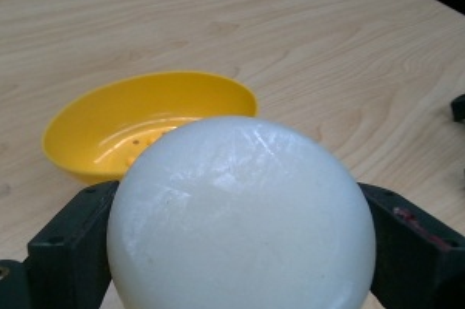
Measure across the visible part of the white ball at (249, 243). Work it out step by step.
Real span ≈ 6.1 cm
Edges: (108, 243), (374, 243)
Apparent span = 374 − 108 = 266 px
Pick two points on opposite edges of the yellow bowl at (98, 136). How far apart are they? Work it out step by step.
Real span ≈ 11.9 cm
Edges: (51, 160), (226, 78)
Apparent span = √((226 − 51)² + (160 − 78)²) = 193 px
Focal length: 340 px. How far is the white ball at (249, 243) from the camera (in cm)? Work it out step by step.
Depth = focal length × real span / apparent span = 340 × 6.1 / 266 = 7.8 cm
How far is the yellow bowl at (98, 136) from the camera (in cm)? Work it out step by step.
Depth = focal length × real span / apparent span = 340 × 11.9 / 193 = 21.0 cm
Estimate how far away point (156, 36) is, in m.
0.34
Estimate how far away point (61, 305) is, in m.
0.07
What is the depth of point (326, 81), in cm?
32.2
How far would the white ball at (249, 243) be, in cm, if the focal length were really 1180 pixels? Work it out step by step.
Depth = focal length × real span / apparent span = 1180 × 6.1 / 266 = 27.1 cm
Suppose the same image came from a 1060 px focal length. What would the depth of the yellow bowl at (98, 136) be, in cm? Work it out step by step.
Depth = focal length × real span / apparent span = 1060 × 11.9 / 193 = 65.4 cm
